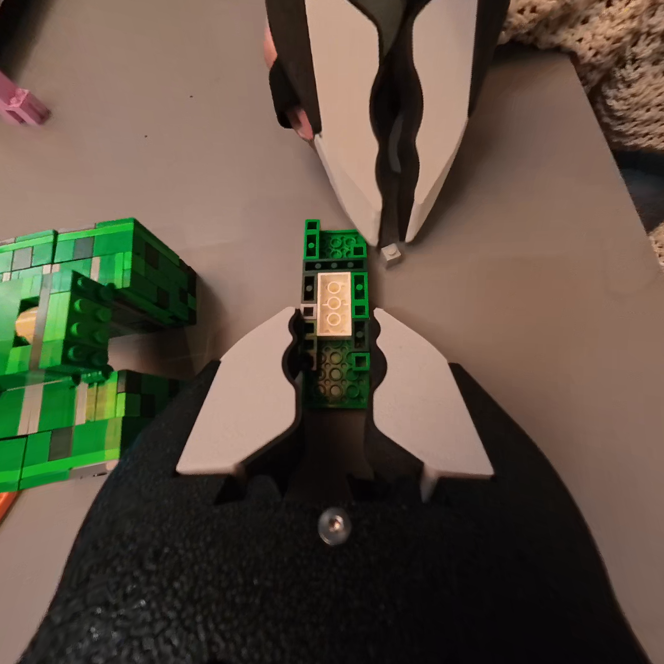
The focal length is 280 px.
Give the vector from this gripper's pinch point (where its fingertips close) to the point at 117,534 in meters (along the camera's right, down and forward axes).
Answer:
(-0.040, 0.047, -0.092)

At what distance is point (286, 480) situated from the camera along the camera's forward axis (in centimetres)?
12.7

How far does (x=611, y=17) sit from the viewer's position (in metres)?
0.176

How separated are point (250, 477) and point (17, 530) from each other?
0.505 ft

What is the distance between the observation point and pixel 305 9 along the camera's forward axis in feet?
0.331

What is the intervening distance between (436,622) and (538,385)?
12.6 cm

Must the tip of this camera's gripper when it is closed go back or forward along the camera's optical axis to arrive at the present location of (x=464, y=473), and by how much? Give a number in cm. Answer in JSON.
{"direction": "back", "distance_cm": 8.2}

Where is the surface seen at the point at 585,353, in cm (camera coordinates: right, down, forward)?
(12.3, 1.1, 13.5)

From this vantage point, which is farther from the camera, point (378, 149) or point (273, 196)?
point (273, 196)

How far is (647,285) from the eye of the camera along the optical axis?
143mm

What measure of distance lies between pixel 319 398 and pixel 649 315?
0.553ft

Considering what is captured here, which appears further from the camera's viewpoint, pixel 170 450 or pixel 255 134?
pixel 255 134

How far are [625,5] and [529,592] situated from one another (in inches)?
12.27

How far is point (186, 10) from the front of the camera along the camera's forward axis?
232mm

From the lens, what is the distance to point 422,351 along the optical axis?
3.89 inches

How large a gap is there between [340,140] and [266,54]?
0.233 feet

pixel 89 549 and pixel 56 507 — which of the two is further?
pixel 56 507

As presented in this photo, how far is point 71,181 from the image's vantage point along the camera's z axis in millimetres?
187

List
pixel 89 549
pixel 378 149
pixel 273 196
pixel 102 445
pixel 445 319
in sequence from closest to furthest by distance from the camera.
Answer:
1. pixel 89 549
2. pixel 102 445
3. pixel 378 149
4. pixel 445 319
5. pixel 273 196

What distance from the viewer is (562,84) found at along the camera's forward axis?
0.183m

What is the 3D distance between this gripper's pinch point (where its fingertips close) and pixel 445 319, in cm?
5.9

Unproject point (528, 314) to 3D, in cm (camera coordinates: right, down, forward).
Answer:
(10.1, -0.9, 14.3)

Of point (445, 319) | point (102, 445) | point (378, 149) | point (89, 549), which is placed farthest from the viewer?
point (445, 319)

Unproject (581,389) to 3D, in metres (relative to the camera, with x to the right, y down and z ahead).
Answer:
(0.117, 0.027, 0.131)

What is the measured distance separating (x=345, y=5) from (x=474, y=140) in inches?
4.44

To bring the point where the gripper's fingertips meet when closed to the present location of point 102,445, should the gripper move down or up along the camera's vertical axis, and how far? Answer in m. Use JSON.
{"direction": "down", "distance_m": 0.046}

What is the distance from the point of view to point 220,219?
172 millimetres
